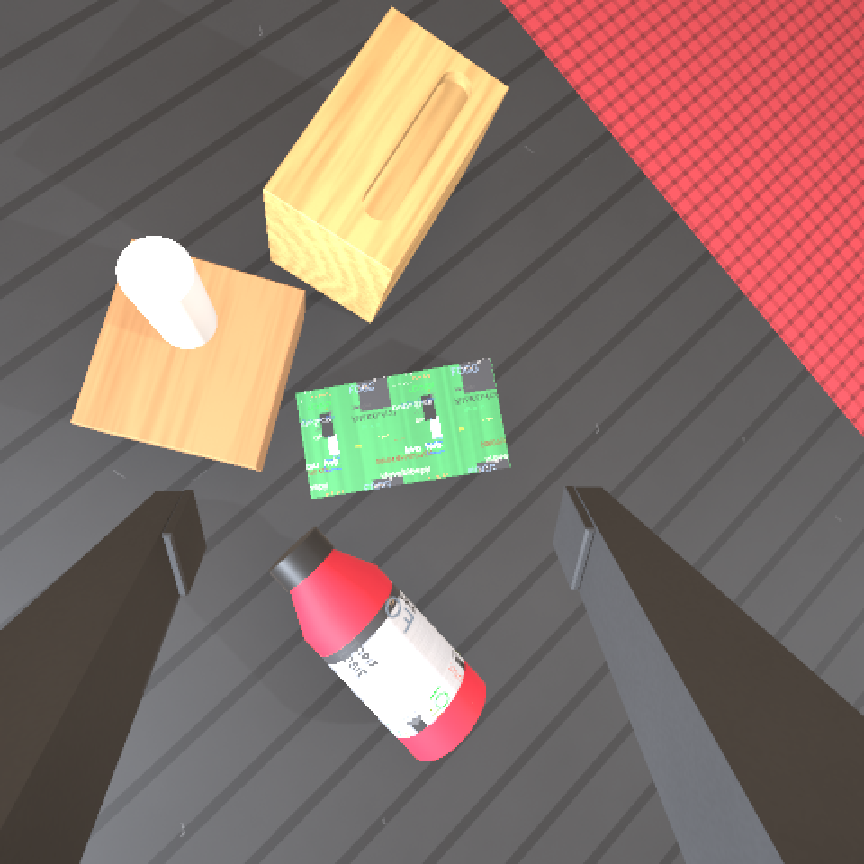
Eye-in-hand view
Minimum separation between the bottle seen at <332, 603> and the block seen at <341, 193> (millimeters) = 113 mm
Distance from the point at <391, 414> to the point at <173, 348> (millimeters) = 109 mm
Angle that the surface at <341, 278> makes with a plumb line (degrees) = 0°
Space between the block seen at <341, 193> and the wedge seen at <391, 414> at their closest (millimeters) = 34 mm
